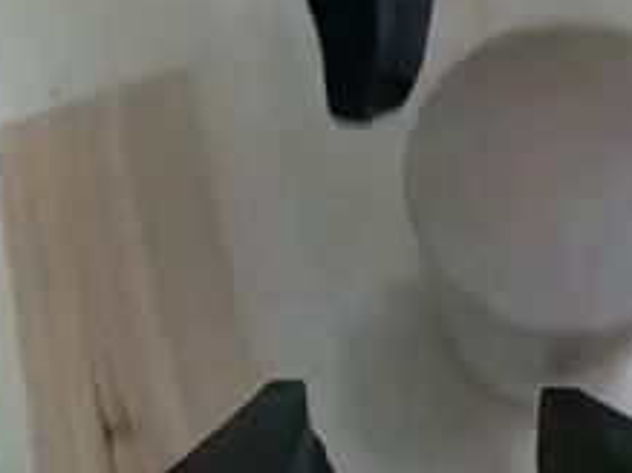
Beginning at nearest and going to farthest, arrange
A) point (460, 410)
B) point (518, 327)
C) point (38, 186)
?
point (518, 327) < point (460, 410) < point (38, 186)

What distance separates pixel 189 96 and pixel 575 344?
0.09m

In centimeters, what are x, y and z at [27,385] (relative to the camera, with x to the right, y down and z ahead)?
(-4.7, 2.4, 15.3)

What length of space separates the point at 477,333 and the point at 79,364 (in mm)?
77

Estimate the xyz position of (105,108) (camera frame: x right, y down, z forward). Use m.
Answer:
(-0.036, -0.022, 0.165)

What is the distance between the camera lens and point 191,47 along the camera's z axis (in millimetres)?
165

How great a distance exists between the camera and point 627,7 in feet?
0.49

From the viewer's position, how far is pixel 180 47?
0.17m

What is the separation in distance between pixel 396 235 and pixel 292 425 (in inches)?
2.39

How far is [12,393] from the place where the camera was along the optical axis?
0.15 metres

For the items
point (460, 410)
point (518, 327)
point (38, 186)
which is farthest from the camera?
point (38, 186)

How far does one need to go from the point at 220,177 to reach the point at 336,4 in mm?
71

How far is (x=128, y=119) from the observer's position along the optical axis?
0.16 m

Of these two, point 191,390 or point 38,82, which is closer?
point 191,390

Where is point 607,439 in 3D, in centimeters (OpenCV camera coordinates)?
(2.7, 1.9, 8.7)

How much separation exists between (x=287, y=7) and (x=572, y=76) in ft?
0.28

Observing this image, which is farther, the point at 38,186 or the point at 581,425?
the point at 38,186

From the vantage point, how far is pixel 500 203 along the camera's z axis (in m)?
0.09

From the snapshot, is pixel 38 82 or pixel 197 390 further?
pixel 38 82

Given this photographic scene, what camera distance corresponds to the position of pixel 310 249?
5.91 inches

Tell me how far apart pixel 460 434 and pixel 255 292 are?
1.53 inches

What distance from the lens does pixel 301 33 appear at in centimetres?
16.1

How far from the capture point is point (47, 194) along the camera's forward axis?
0.533 ft
